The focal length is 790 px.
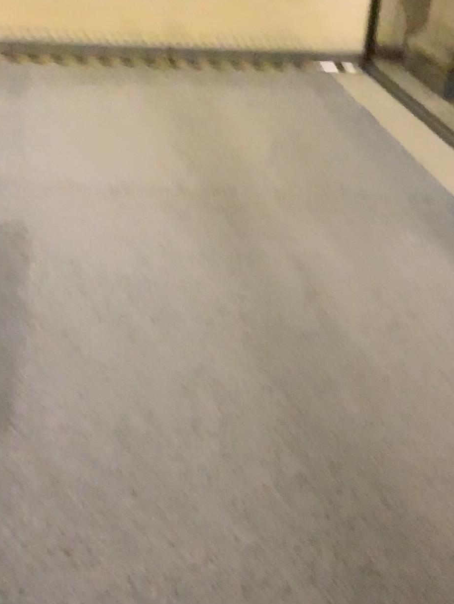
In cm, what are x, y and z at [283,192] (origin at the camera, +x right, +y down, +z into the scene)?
(26, -50, 366)

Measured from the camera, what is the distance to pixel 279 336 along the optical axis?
2542mm

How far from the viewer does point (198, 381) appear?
7.57 ft

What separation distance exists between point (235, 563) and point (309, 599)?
18cm

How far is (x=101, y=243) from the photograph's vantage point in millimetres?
3072

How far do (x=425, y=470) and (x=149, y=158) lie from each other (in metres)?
2.42

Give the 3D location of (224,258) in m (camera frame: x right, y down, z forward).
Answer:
(-0.01, -0.16, 3.02)

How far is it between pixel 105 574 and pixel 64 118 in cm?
323

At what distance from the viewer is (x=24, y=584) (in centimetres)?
164

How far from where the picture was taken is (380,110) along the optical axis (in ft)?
16.3

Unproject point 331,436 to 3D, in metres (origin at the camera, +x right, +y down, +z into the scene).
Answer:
(0.28, 0.36, 2.10)

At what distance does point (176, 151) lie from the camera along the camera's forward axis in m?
4.06

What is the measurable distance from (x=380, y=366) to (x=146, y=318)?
0.78 metres

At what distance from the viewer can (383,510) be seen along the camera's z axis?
6.11 ft

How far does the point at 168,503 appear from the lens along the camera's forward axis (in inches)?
73.1

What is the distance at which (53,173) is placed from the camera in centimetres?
370

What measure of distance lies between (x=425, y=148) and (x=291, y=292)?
1.94 m
